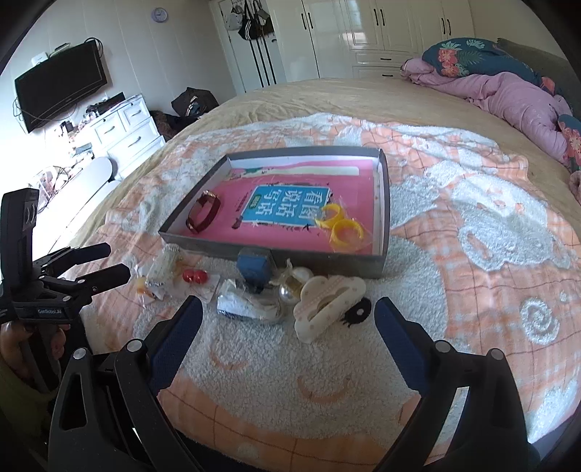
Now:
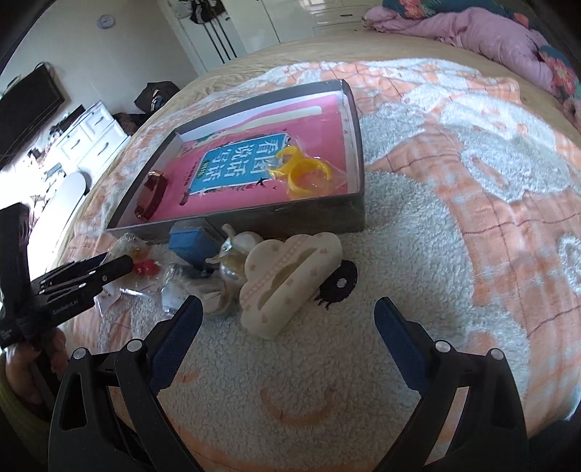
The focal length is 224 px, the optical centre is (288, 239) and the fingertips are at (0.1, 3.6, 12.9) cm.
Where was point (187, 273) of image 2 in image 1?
[248, 288]
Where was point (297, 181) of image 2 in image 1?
[338, 235]
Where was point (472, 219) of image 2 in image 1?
[455, 281]
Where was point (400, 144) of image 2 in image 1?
[416, 217]
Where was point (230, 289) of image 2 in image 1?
[281, 304]
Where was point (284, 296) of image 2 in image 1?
[327, 314]
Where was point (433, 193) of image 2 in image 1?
[431, 260]
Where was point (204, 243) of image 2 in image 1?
[267, 268]
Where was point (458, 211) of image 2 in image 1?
[446, 274]
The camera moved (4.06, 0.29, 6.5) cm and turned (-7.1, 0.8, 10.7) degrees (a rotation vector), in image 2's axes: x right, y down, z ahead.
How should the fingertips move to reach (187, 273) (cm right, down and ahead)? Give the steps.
Match in image 1: (248, 288)
Lens distortion: too large to triangulate
Estimated depth ≈ 15.5 cm
Right of the camera ≈ -7.6 cm
Down from the camera ≈ 2.6 cm
Offset = (right, down, depth) - fingertips = (-7.6, 2.6, 15.5) - (0.1, 3.6, 12.9) = (-7.7, -1.0, 2.6) cm
If I closed now, would that point be between the fingertips? no
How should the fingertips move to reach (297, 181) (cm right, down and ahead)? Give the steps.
Match in image 1: (338, 235)
Lens distortion: small
With the camera's turn undone = (338, 235) rotated by (7.1, -0.8, -10.7) degrees = (331, 198)
Parallax in x = 331 - 297 = 34 px
Pixels from centre = 331 - 288 = 43 px
Depth = (focal length × move right - pixels from centre × move ahead) / parallax = (224 × 4.06 - 43 × 6.5) / 34 = (909.44 - 279.5) / 34 = 629.94 / 34 = 18.5 cm
Right of the camera = (x - centre x) × depth / focal length = (297 - 288) × 18.5 / 224 = 0.7 cm
Down from the camera = (y - centre y) × depth / focal length = (181 - 239) × 18.5 / 224 = -4.8 cm
Offset = (right, down, depth) - fingertips = (0.7, -4.8, 18.5) - (0.1, 3.6, 12.9) = (0.6, -8.4, 5.6) cm
If I closed now, would that point be between the fingertips? no
